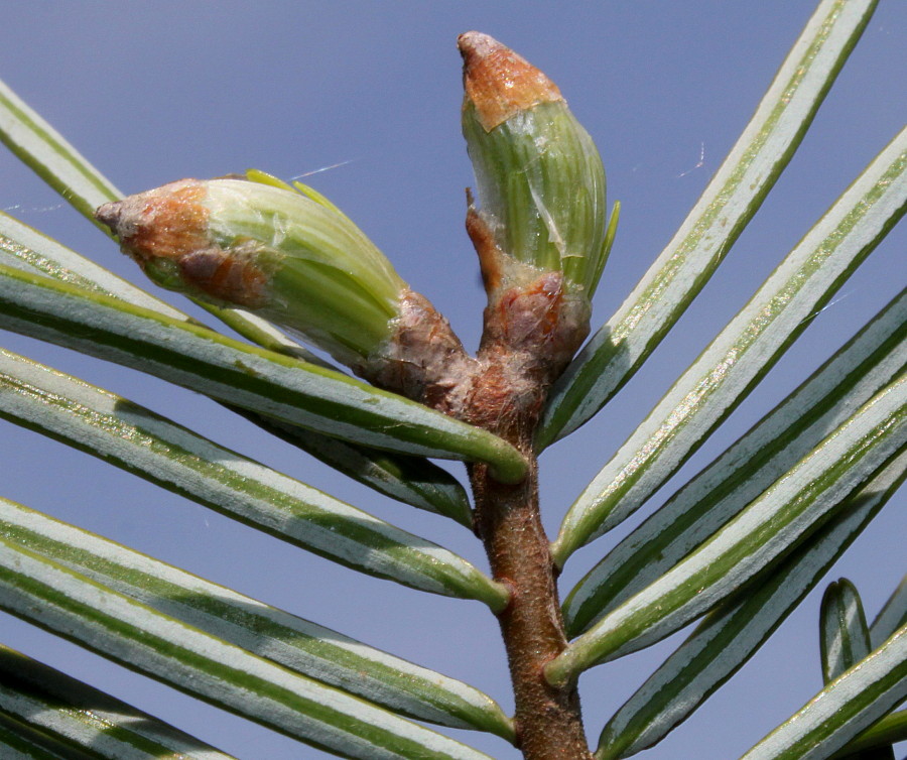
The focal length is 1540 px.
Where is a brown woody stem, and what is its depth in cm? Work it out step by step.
Position in the image: (504, 510)
Edge pixels: (472, 216), (552, 756)
Size in pixels = √((552 - 472)² + (756 - 216)²) = 546 px
Physical size ≈ 2.1 cm
Distance = focal length × physical size / size in pixels = 1540 × 2.1 / 546 = 5.9 cm
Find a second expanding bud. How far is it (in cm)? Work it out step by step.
Position in the image: (265, 257)
Edge pixels: (102, 206), (401, 308)
Size in pixels = √((401 - 102)² + (308 - 206)²) = 316 px
Physical size ≈ 1.1 cm
Distance = focal length × physical size / size in pixels = 1540 × 1.1 / 316 = 5.4 cm
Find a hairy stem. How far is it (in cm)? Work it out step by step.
Position in the image: (528, 614)
Edge pixels: (513, 441), (555, 759)
Size in pixels = √((555 - 513)² + (759 - 441)²) = 321 px
Physical size ≈ 1.1 cm
Distance = focal length × physical size / size in pixels = 1540 × 1.1 / 321 = 5.3 cm
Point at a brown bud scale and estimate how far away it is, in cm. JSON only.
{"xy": [187, 242], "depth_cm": 5.4}
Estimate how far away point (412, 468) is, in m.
0.058
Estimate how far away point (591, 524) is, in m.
0.057
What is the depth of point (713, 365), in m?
0.058
